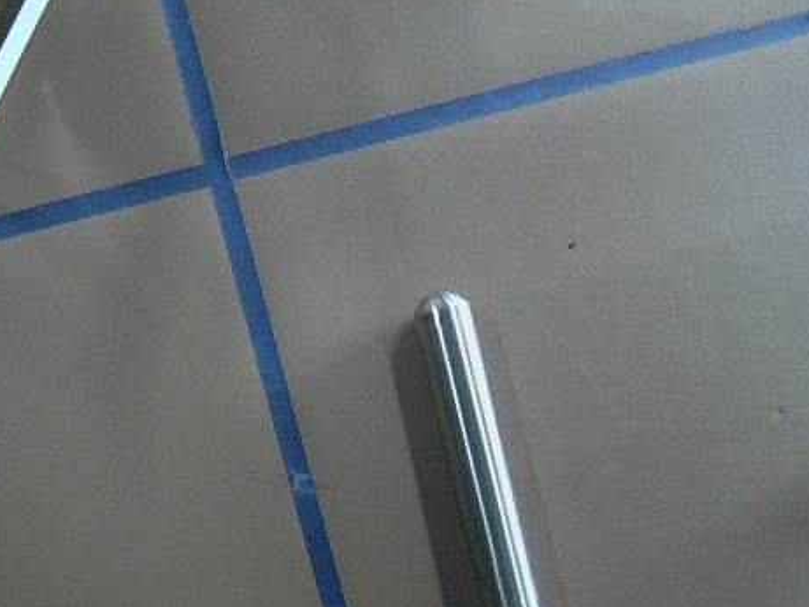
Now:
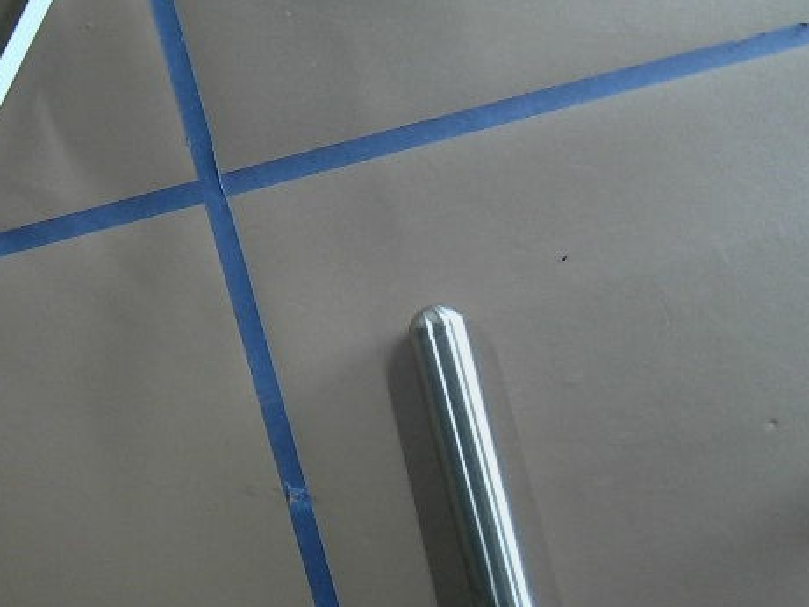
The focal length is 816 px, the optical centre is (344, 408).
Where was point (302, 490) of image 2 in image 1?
[307, 475]
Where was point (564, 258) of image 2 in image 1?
[571, 245]
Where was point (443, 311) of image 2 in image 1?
[449, 297]
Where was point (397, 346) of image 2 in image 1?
[402, 332]
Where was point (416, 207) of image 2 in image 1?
[423, 193]
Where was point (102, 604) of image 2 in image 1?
[105, 588]
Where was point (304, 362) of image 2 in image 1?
[309, 347]
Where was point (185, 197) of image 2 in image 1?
[190, 181]
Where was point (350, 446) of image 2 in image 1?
[354, 432]
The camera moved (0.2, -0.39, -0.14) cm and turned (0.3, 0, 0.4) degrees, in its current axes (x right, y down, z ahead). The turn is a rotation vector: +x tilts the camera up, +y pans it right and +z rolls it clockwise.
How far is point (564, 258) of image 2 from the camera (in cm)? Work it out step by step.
Match in image 1: (571, 245)
Lens distortion: small
Without the rotation = (571, 245) rotated by (-0.3, 0, -0.4) degrees = (570, 248)
Parallax in y = 248 - 258 = -10 px
Pixels from centre = 248 - 408 = -160 px
Depth = (focal length × move down - pixels from centre × move ahead) / parallax = (816 × (-0.39) - (-160) × (-0.14)) / (-10) = (-318.24 - 22.4) / (-10) = -340.64 / (-10) = 34.1 cm
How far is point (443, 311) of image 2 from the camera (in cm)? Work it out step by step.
Match in image 1: (449, 297)
Lens distortion: small
Without the rotation = (449, 297) rotated by (-0.3, 0, -0.4) degrees = (448, 301)
Parallax in y = 301 - 311 = -10 px
Pixels from centre = 301 - 408 = -107 px
Depth = (focal length × move down - pixels from centre × move ahead) / parallax = (816 × (-0.39) - (-107) × (-0.14)) / (-10) = (-318.24 - 14.98) / (-10) = -333.22 / (-10) = 33.3 cm
